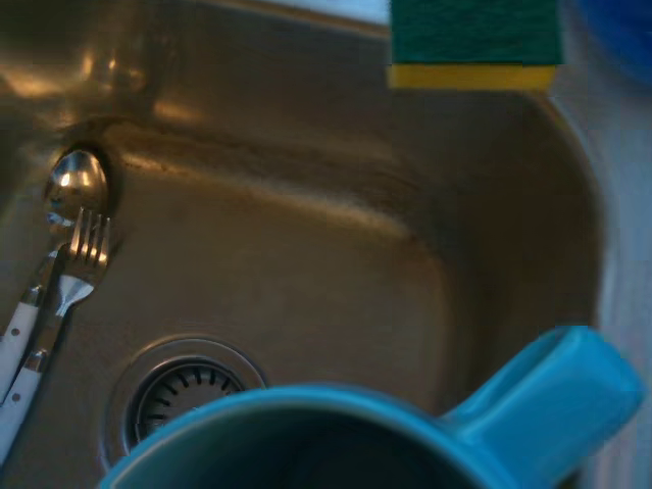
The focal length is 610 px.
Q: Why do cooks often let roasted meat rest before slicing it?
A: Resting helps the meat keep more of its juices when it is cut.
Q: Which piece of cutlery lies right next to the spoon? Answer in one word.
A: Fork
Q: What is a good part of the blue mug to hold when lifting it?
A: Its handle
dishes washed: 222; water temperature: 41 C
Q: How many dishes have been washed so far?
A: 222 dishes
Q: Checking: how far is the drain @ (174, 391) from my camera right now in cm? Just the number.
A: 42.2
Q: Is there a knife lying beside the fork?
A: No, the fork is lying beside a spoon.
